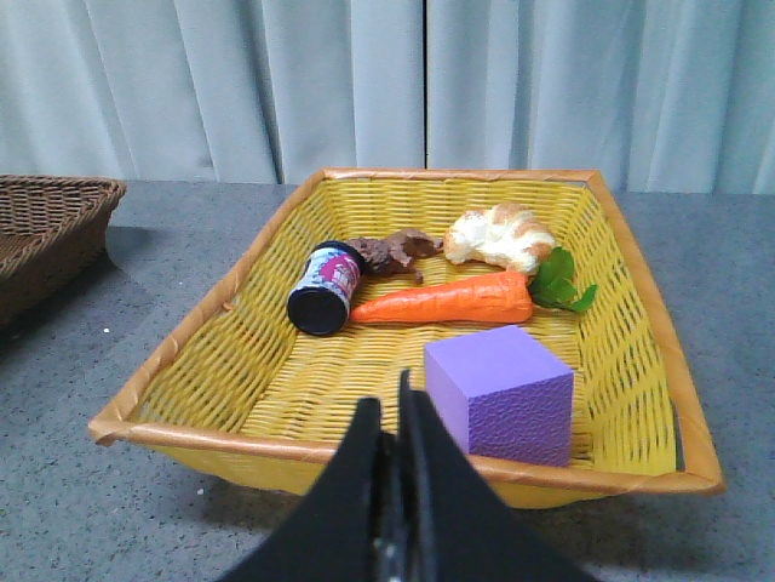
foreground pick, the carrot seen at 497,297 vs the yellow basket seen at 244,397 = The yellow basket
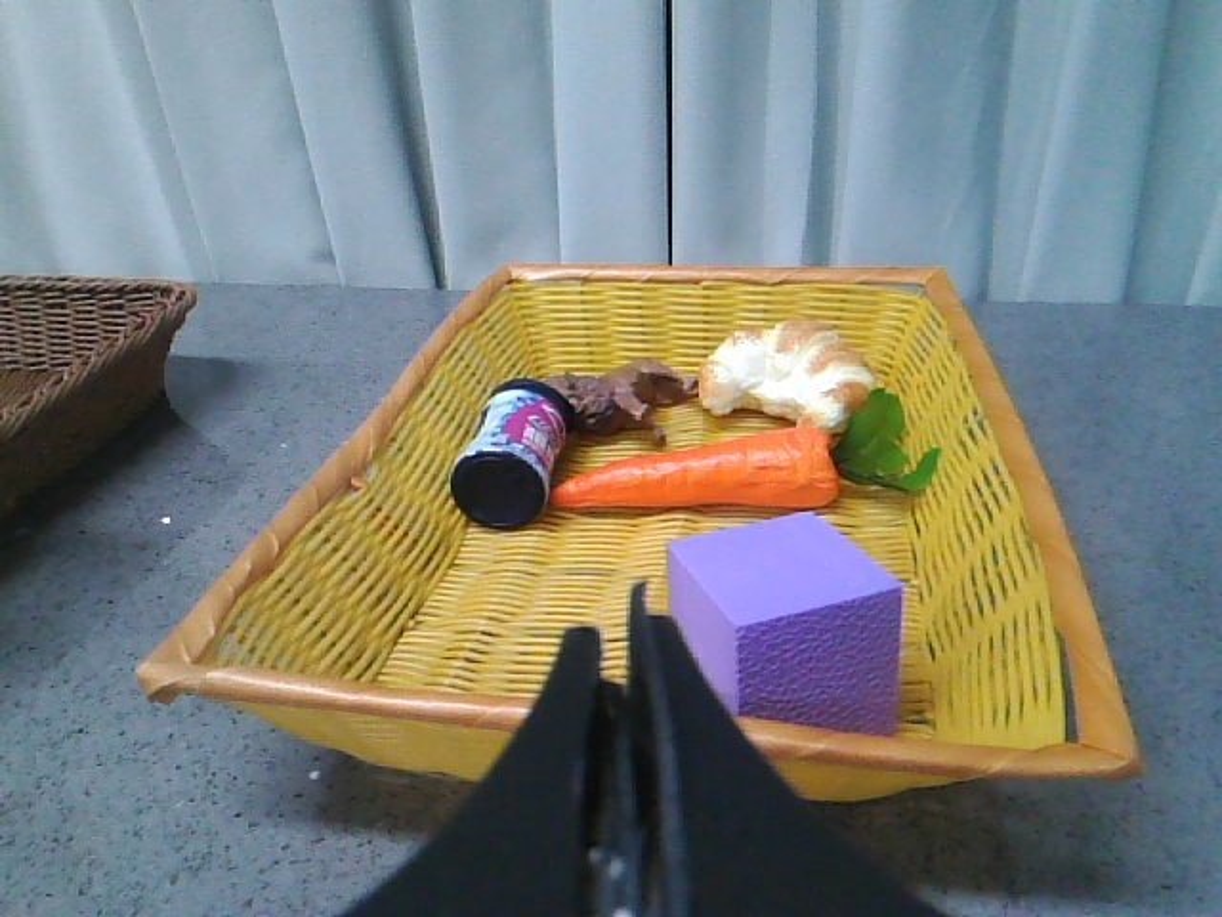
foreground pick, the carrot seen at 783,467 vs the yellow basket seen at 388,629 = The yellow basket
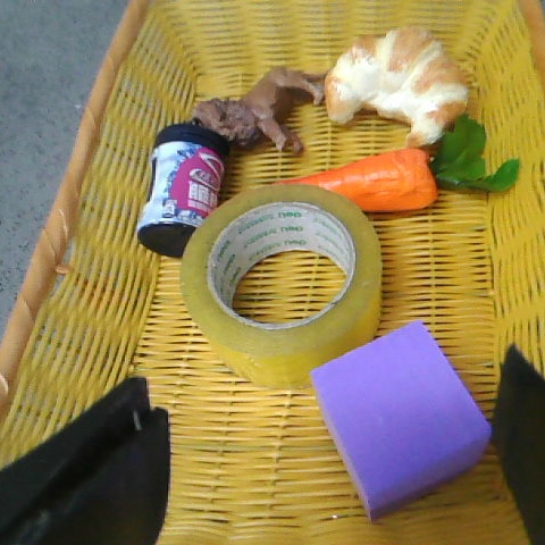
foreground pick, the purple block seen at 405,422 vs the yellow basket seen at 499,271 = The purple block
